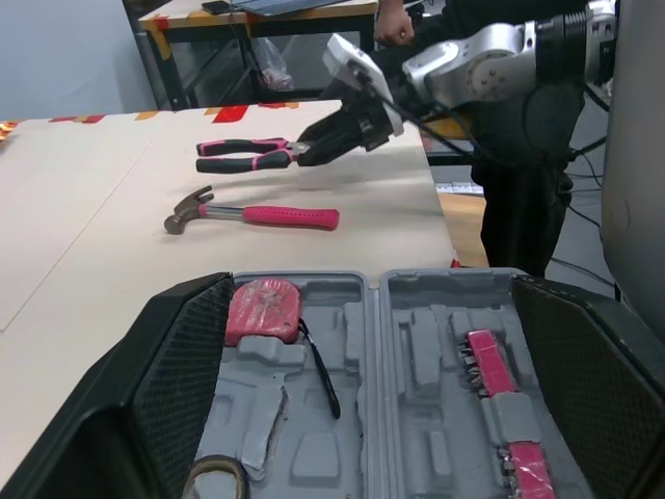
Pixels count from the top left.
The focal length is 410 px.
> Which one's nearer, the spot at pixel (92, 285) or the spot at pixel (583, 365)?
The spot at pixel (583, 365)
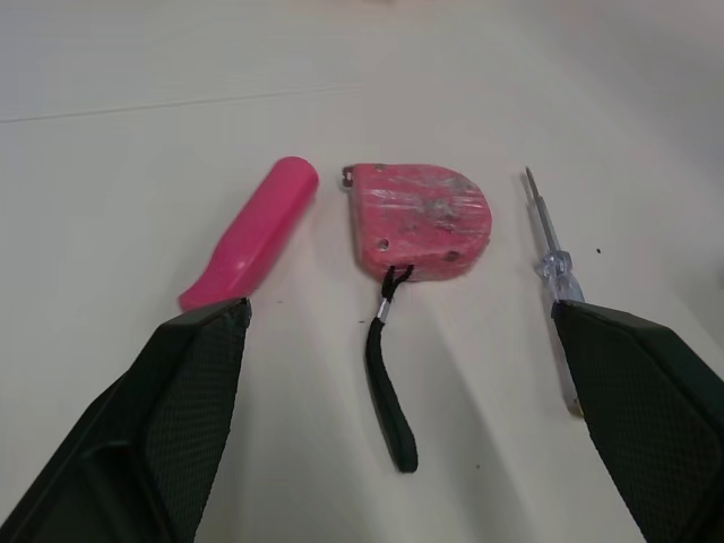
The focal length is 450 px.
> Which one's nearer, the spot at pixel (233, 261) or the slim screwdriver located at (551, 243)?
The spot at pixel (233, 261)
